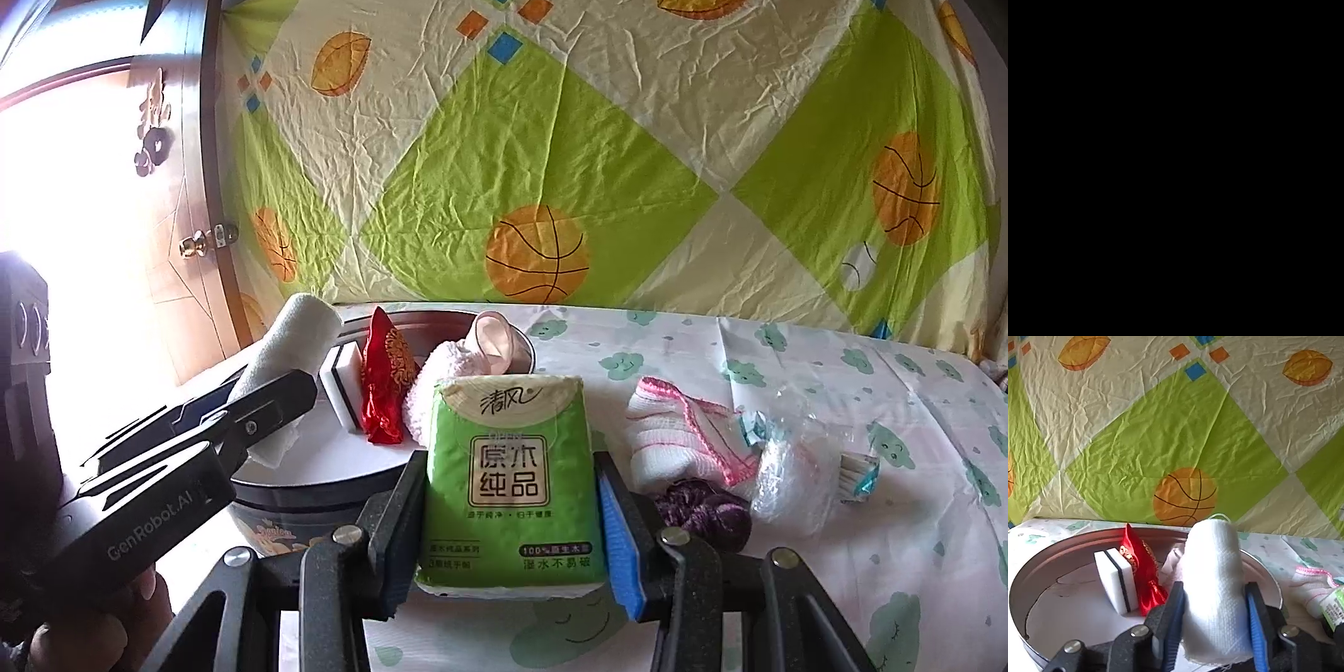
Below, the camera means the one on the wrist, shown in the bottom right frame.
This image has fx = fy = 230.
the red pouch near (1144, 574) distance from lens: 236 millimeters
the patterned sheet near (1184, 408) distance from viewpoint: 470 millimeters
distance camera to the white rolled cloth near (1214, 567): 107 millimeters
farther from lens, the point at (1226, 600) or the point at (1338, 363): the point at (1338, 363)
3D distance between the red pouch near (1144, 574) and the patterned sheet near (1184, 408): 374 millimeters
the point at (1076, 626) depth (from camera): 198 millimeters
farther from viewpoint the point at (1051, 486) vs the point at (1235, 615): the point at (1051, 486)
